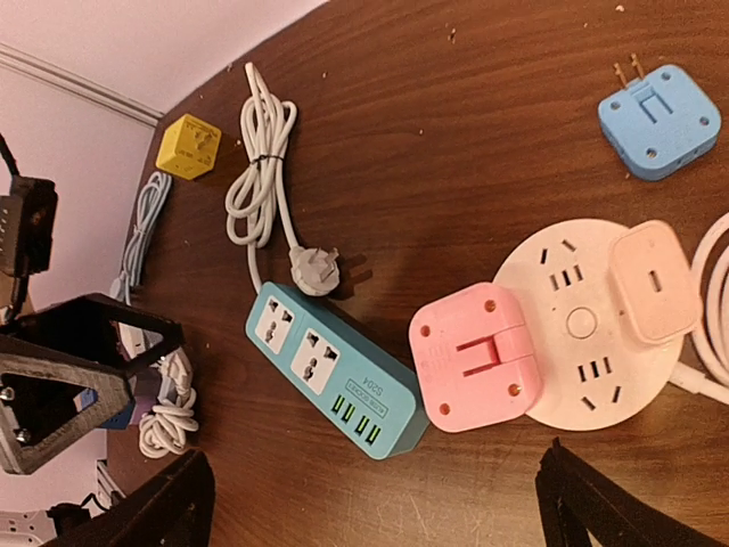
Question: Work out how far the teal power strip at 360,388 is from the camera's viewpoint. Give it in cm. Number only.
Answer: 22.1

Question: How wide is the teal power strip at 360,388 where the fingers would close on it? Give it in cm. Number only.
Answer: 5.5

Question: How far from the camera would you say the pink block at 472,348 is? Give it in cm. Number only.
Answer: 17.3

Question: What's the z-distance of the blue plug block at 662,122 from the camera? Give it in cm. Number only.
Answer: 15.7

